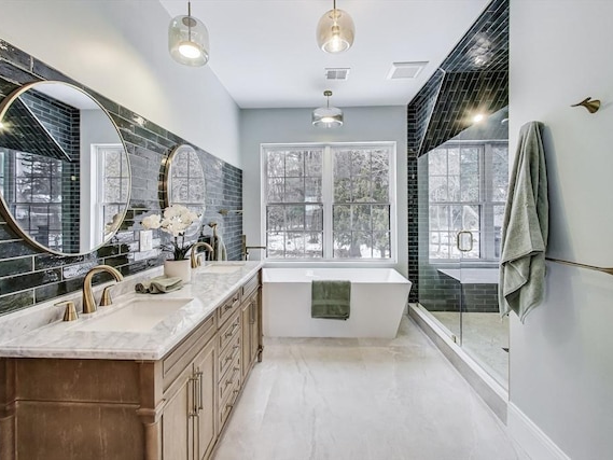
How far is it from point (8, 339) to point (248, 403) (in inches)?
62.1

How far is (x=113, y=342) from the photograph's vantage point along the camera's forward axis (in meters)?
1.09

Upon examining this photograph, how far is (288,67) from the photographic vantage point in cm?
312

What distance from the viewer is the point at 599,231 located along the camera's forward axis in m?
1.35

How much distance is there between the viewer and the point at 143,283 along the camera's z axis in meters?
1.79

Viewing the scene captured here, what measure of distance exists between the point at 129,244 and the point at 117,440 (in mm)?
1106

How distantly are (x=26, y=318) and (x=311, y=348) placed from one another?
2.44m

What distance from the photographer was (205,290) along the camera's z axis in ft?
6.06

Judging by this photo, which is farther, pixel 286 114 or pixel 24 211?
pixel 286 114

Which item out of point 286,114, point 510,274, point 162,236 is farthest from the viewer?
point 286,114

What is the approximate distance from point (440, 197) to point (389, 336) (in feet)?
5.48

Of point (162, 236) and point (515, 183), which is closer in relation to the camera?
point (515, 183)

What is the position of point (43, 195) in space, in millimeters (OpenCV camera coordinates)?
(-1067, -140, 1271)

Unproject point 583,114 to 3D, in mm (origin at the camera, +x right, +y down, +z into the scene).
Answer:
(1247, -519, 1413)

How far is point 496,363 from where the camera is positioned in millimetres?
2357

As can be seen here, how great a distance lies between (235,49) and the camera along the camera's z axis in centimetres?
279

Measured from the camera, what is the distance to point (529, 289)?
160 centimetres

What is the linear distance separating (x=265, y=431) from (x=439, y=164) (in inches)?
124

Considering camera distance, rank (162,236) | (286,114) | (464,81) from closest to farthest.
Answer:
(162,236)
(464,81)
(286,114)

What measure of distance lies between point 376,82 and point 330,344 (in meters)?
2.88

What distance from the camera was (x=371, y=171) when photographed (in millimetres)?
4365

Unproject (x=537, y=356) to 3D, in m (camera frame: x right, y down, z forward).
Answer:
(1.27, 0.70, 1.73)

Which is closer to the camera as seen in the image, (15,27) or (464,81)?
(15,27)
